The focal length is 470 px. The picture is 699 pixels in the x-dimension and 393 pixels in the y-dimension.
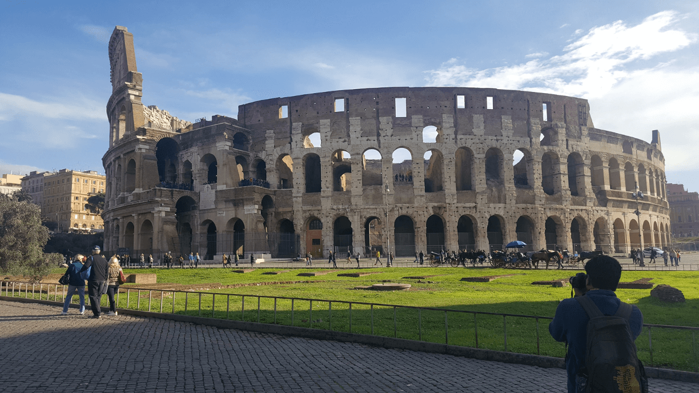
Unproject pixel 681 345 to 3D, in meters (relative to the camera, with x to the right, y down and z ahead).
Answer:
(4.54, 2.04, 6.36)

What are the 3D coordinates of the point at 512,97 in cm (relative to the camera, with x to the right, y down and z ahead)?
(1347, -814, 3844)

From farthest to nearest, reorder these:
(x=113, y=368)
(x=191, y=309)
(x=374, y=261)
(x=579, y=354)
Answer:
(x=374, y=261)
(x=191, y=309)
(x=113, y=368)
(x=579, y=354)

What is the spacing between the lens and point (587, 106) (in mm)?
41031

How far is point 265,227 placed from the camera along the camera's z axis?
39.3 meters

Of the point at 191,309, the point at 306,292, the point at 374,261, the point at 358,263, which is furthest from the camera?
the point at 374,261

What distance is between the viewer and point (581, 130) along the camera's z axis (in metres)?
40.1

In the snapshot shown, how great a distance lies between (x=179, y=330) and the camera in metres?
8.54

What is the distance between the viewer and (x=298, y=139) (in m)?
38.6

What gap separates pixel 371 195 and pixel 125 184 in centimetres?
2174

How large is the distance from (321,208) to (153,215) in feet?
43.3

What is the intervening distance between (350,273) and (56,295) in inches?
459

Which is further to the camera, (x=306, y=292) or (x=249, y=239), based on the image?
(x=249, y=239)

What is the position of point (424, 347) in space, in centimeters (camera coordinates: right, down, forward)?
(113, 228, 704)

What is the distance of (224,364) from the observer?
6.17 meters

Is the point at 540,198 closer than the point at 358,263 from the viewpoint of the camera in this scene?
No

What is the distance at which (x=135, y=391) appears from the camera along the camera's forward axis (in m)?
4.98

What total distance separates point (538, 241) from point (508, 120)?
1003 cm

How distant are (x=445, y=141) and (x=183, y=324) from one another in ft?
102

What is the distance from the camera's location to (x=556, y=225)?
38.9 m

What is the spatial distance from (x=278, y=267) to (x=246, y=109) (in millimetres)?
18860

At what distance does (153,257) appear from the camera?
36094 millimetres

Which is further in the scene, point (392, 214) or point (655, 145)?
point (655, 145)
